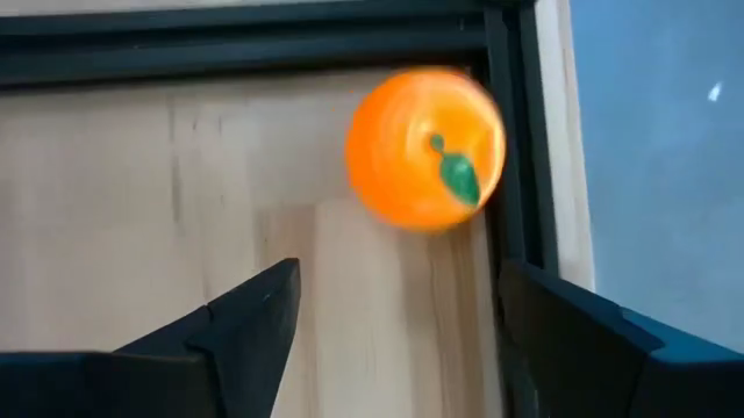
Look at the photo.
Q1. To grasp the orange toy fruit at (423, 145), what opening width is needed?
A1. Around 48 millimeters across.

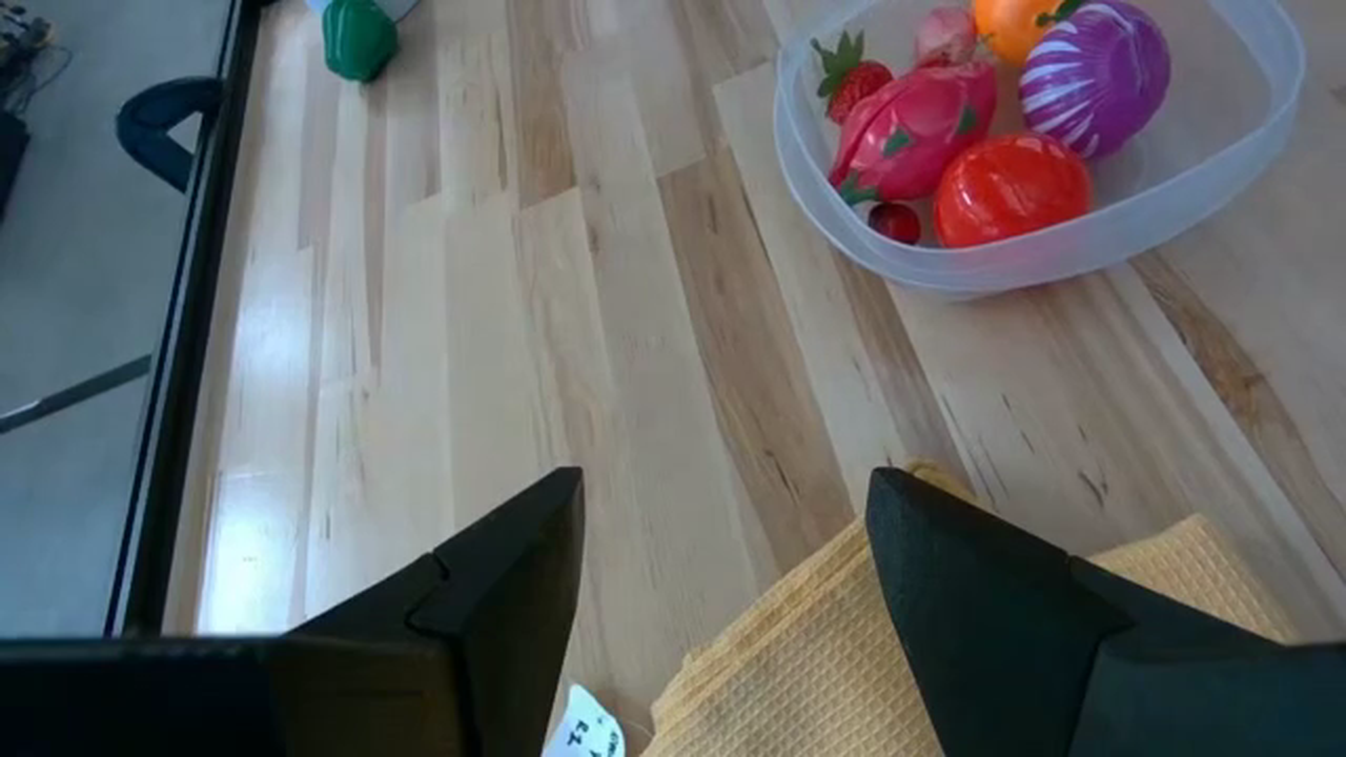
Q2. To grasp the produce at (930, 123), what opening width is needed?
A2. Around 42 millimeters across.

